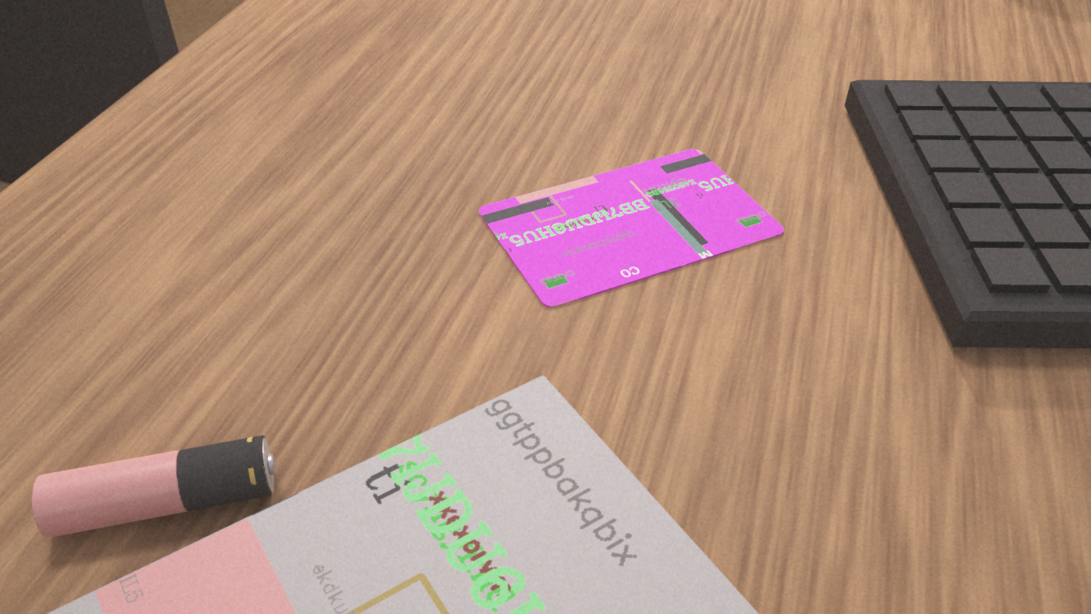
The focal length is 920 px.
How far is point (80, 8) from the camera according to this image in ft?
4.208

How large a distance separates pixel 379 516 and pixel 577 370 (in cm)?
8.4

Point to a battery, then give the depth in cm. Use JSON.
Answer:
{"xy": [153, 486], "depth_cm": 20.7}

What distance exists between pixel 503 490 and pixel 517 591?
0.023 meters

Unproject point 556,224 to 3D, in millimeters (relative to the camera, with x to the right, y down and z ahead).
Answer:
(4, -27, 298)

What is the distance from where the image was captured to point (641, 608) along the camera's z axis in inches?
6.64

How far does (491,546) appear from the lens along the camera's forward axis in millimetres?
178

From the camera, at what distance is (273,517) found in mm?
182

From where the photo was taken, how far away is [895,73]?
375 mm

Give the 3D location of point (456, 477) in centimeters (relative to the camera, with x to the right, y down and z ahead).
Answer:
(-1.8, 3.5, 19.0)

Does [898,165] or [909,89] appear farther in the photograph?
[909,89]

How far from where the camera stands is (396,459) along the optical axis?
0.193 metres

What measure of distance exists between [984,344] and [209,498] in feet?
0.678

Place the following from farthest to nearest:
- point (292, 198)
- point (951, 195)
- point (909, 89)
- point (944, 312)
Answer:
point (909, 89), point (292, 198), point (951, 195), point (944, 312)

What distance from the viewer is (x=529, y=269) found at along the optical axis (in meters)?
0.282

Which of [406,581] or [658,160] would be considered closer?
[406,581]

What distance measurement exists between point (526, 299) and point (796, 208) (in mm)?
100

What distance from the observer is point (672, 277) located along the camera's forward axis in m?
0.281
